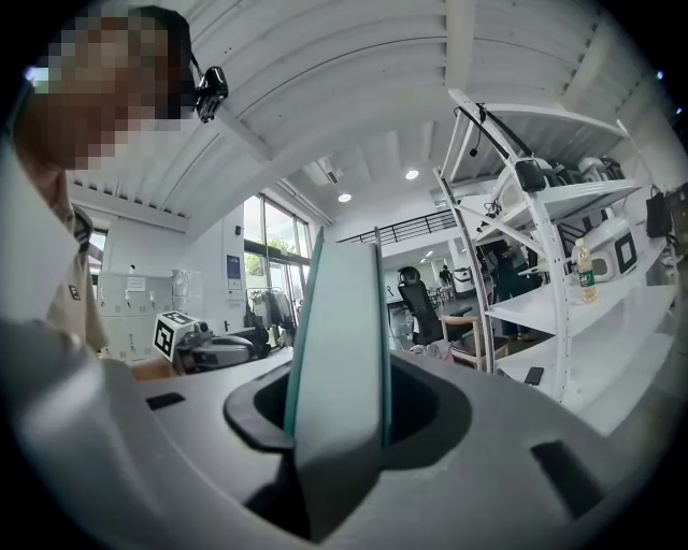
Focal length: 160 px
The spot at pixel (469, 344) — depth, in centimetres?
103.1 centimetres.
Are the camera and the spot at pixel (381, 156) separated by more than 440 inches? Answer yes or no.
No.
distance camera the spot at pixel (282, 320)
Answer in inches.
136.3 inches.
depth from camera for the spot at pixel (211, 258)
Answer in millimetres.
2441 millimetres.
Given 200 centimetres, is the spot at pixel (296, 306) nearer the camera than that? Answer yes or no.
No.
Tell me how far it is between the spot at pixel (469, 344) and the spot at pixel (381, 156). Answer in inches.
253.5 inches.
